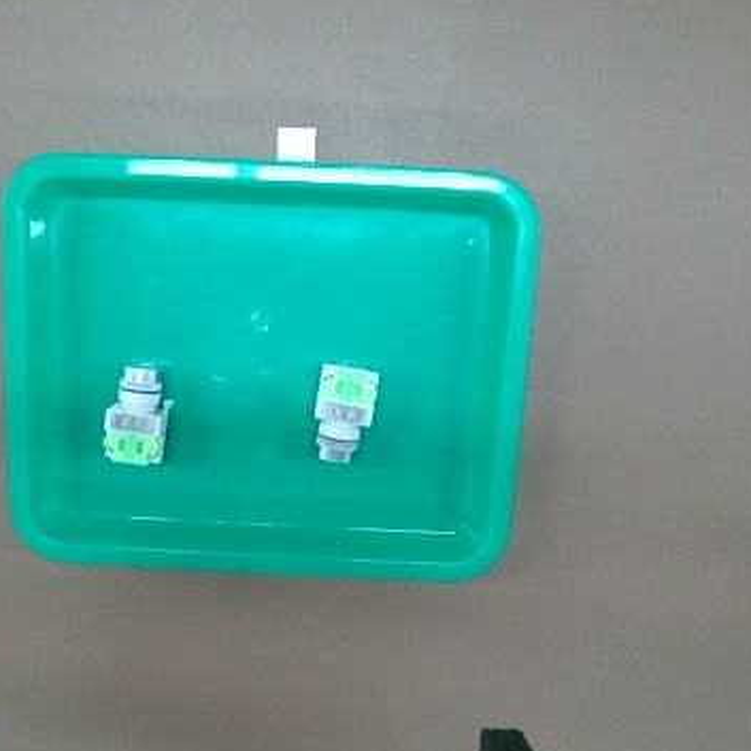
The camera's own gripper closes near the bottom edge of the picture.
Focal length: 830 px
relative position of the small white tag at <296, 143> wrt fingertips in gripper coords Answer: Right 1.3 centimeters, then up 21.5 centimeters, then forward 38.0 centimeters
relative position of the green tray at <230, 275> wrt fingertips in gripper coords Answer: Left 3.0 centimeters, then up 13.3 centimeters, then forward 39.2 centimeters
